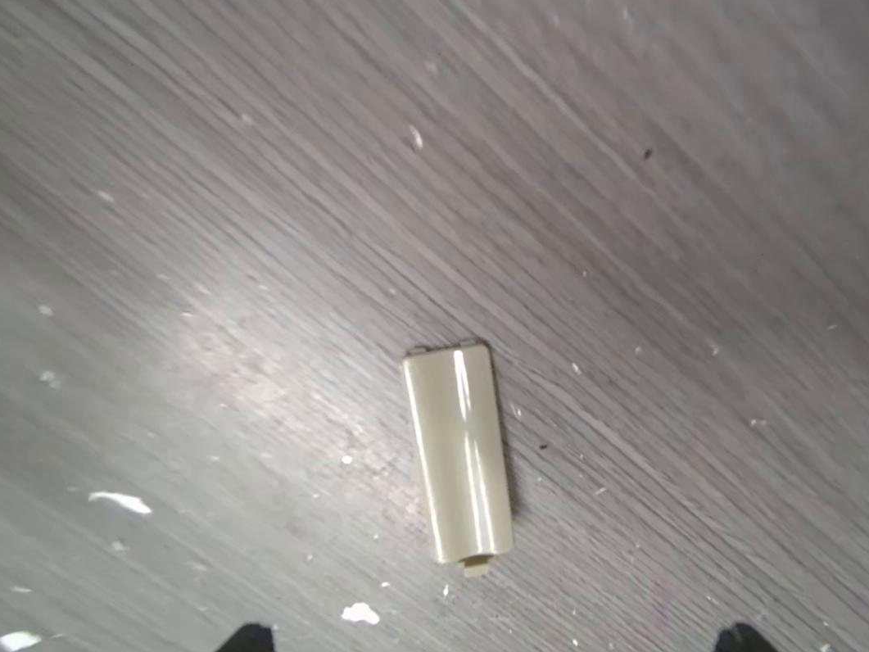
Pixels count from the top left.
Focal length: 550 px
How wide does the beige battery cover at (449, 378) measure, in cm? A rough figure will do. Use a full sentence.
The real-world width of the beige battery cover at (449, 378) is close to 2 centimetres.
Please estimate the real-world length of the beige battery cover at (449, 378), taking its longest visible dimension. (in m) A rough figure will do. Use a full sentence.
The longest side of the beige battery cover at (449, 378) is approximately 0.06 metres.
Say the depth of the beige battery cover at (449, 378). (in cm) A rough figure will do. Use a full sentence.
The beige battery cover at (449, 378) lies at roughly 15 centimetres from the camera.
